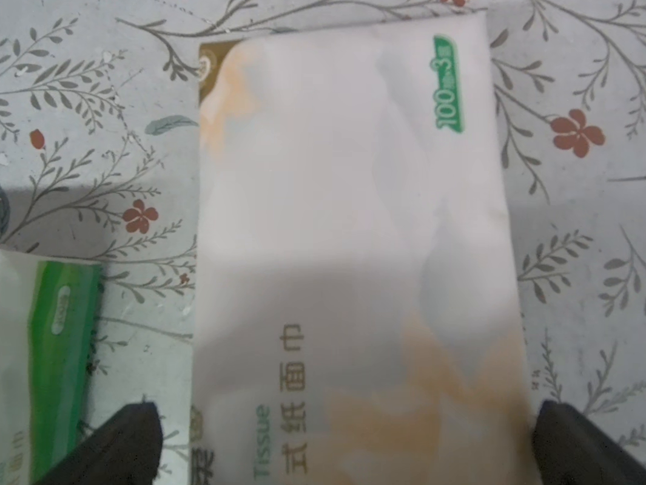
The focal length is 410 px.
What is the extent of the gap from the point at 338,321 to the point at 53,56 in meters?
0.188

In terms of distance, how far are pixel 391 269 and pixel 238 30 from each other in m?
0.135

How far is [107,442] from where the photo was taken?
0.084m

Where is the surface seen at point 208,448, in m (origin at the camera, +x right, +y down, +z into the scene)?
(-0.028, 0.047, 0.108)

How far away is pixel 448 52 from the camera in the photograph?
4.27 inches

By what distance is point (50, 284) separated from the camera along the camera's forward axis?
14.7cm

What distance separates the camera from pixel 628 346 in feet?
0.471

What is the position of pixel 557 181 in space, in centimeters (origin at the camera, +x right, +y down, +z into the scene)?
(9.2, -2.3, 15.2)

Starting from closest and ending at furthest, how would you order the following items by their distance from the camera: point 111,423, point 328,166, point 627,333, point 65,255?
point 111,423 → point 328,166 → point 627,333 → point 65,255

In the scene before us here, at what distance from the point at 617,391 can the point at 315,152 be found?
0.433 feet

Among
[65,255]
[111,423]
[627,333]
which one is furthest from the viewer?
[65,255]

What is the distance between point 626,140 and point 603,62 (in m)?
0.032

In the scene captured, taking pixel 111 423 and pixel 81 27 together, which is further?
pixel 81 27

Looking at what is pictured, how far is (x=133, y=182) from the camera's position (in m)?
0.181

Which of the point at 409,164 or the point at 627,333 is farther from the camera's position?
the point at 627,333

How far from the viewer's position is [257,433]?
10.6 cm

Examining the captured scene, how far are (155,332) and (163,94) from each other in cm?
9.6

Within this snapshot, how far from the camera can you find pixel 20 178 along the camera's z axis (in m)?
0.189

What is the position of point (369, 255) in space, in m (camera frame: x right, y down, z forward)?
(0.013, 0.003, 0.107)

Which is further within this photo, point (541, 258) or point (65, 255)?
point (65, 255)

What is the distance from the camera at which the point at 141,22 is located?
0.619 feet

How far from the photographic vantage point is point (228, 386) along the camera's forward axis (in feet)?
0.355

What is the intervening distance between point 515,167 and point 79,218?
0.185 m
